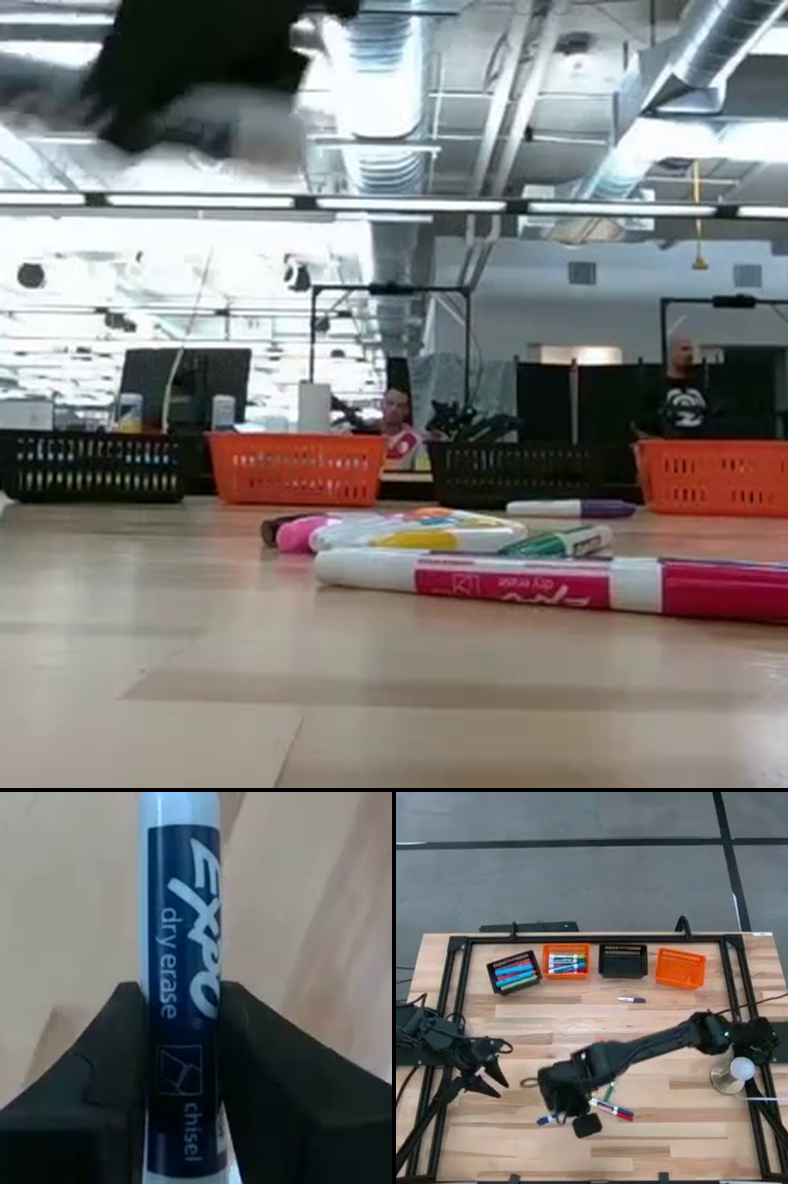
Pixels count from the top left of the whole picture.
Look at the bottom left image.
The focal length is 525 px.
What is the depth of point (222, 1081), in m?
0.09
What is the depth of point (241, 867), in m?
0.22
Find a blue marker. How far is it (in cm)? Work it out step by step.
Location: (174, 860)
Edge pixels: (141, 922), (220, 921)
Apparent size = sqrt((220 - 141)^2 + (922 - 921)^2) = 79 px
True size ≈ 1.4 cm
Depth = focal length * true size / apparent size = 525 * 1.4 / 79 = 9.3 cm
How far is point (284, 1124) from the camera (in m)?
0.07
